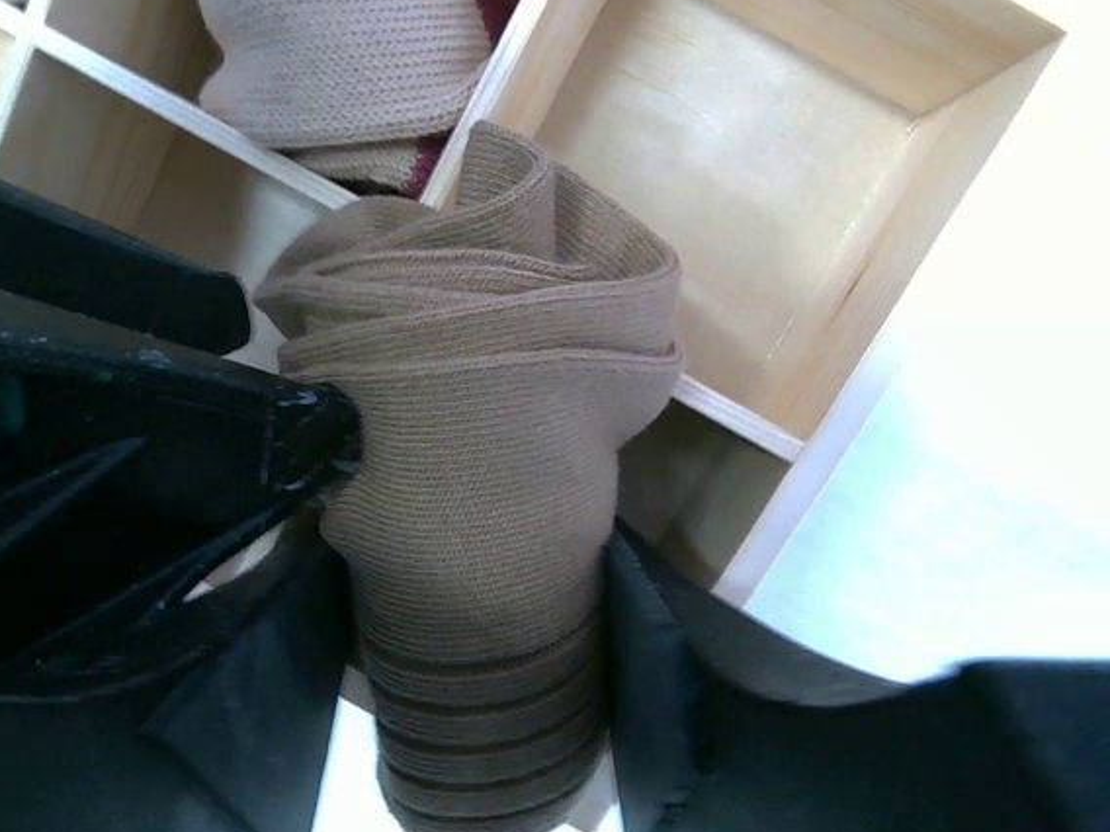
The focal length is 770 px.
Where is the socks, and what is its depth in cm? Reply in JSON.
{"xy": [485, 457], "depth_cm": 9.7}
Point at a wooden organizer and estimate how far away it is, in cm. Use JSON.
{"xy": [876, 321], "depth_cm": 12.3}
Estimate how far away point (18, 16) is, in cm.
12.4
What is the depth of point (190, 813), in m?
0.074
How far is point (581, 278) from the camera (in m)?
0.099
